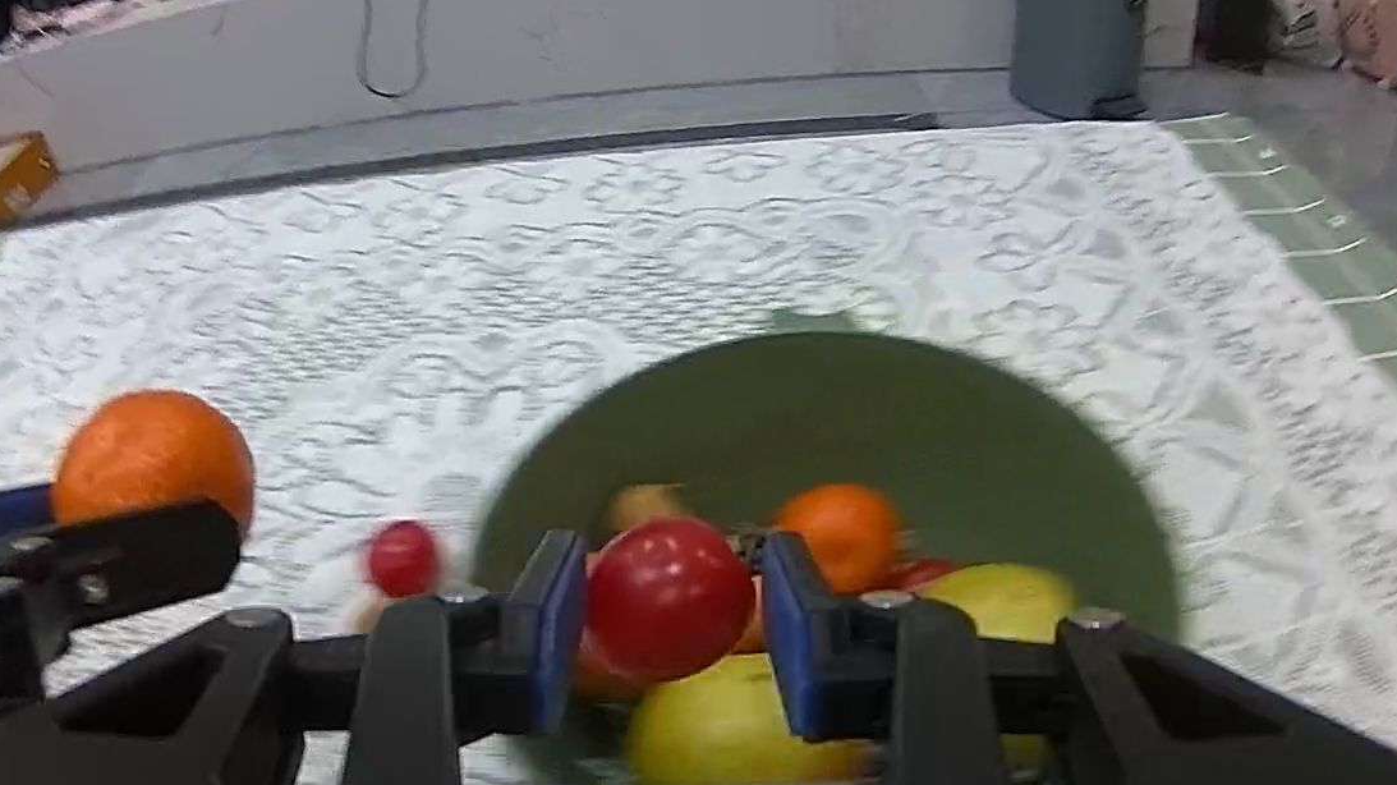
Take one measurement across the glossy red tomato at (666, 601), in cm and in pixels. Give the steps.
Actual size ≈ 2.4 cm
Opposite edges: (622, 535), (709, 666)
Size in pixels = sqrt((709 - 622)^2 + (666 - 535)^2) = 157 px
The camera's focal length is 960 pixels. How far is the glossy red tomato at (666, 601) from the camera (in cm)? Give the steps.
Distance = focal length * actual size / size in pixels = 960 * 2.4 / 157 = 14.7 cm
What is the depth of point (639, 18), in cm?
172.3
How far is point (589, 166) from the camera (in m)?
0.63
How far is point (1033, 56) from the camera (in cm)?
160.4
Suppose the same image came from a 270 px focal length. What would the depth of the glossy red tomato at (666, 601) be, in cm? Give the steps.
Distance = focal length * actual size / size in pixels = 270 * 2.4 / 157 = 4.1 cm
